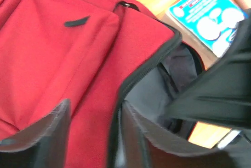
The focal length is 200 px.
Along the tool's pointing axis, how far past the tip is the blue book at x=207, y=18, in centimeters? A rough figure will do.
26

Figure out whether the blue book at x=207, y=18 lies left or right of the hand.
right

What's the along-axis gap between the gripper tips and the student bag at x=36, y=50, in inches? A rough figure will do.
7

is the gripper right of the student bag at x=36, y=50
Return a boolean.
true

